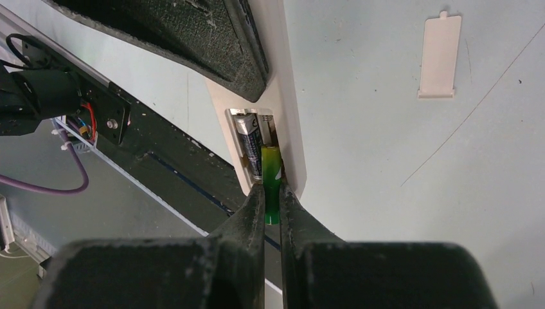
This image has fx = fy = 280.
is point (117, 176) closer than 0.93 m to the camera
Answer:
yes
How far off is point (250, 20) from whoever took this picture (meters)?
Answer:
The camera is 0.093 m from point (250, 20).
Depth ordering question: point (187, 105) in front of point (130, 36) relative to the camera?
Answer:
no
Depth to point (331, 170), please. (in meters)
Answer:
Roughly 0.289 m from the viewpoint.
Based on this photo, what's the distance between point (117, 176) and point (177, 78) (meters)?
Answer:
Estimated: 0.209 m.
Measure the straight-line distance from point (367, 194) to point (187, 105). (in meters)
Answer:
roughly 0.229 m
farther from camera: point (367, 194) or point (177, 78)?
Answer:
Point (177, 78), I'd say.
